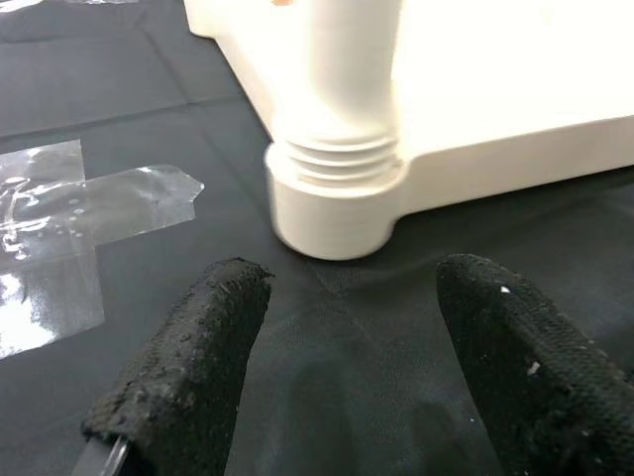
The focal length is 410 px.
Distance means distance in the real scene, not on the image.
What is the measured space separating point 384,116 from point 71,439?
0.137 m

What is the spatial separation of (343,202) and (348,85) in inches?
1.62

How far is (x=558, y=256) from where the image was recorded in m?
0.185

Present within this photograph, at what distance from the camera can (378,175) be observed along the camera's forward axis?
14.6cm

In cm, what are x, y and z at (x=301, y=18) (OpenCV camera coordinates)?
(-0.6, -6.6, 11.8)

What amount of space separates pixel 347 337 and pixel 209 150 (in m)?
0.145

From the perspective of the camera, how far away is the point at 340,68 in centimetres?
12.2

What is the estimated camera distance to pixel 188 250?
17.5 centimetres

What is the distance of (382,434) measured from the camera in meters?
0.124

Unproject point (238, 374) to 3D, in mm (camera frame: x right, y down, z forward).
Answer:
(-16, 26, 79)

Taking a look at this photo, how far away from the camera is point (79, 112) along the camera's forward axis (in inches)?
10.39

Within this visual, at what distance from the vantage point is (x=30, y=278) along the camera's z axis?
160 mm

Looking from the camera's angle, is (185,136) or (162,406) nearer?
(162,406)

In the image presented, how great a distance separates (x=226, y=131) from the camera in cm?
25.3

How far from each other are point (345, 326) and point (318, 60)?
0.302ft

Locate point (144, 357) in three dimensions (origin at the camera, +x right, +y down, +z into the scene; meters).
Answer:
(-0.027, 0.017, 0.061)

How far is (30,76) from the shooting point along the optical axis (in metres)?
0.305

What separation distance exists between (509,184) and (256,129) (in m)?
0.153

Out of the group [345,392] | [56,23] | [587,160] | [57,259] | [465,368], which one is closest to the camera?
[465,368]

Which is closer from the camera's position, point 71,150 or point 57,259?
point 57,259

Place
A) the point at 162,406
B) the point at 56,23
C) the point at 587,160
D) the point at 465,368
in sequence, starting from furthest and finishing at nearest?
the point at 56,23
the point at 587,160
the point at 465,368
the point at 162,406

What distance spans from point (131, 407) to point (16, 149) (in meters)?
0.239

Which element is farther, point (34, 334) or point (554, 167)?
point (554, 167)
